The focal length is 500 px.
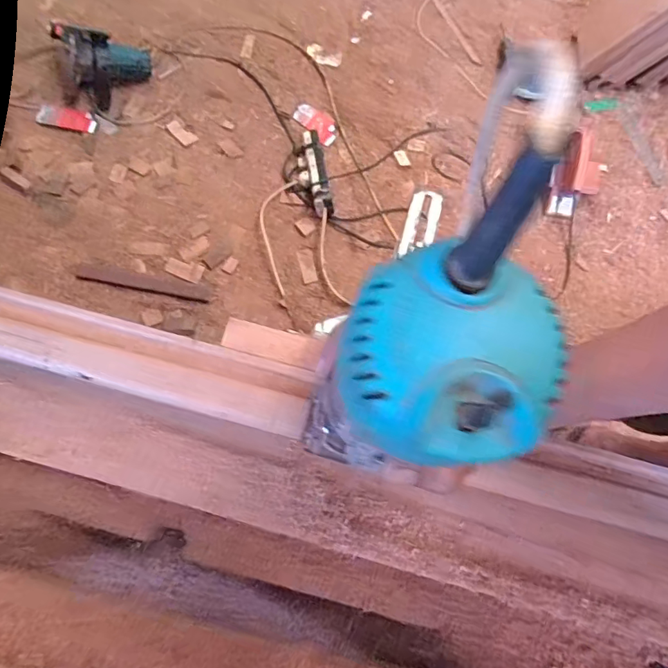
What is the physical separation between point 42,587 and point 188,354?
22.6 centimetres

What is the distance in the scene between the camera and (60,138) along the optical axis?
4.594 feet

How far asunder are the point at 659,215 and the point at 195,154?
1.31 meters

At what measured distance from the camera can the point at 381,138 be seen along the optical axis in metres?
1.47

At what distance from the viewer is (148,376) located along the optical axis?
35.0 cm

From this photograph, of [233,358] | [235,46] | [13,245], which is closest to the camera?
[233,358]

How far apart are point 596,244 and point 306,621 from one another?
123.4cm

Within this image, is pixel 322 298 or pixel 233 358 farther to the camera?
pixel 322 298

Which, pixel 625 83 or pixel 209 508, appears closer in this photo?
pixel 209 508

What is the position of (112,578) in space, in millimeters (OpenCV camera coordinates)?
(-231, 255, 517)

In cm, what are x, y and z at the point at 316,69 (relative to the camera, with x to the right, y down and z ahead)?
(-5.6, -83.3, 156.5)

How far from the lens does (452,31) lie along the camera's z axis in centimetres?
166.6

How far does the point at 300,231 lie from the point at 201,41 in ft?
2.57

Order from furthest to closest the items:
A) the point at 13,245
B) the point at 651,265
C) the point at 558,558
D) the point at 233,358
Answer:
the point at 651,265, the point at 13,245, the point at 558,558, the point at 233,358

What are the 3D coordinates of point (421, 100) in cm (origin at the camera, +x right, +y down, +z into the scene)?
(26.7, -71.7, 152.0)

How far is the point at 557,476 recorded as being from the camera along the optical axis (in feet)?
1.16

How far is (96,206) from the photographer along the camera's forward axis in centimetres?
128.9

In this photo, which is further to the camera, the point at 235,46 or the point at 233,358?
the point at 235,46

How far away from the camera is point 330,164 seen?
141.3 centimetres

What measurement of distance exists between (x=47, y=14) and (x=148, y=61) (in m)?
0.48

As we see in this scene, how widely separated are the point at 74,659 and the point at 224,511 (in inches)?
5.73

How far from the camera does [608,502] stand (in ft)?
1.15

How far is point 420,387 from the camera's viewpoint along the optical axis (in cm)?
14.7
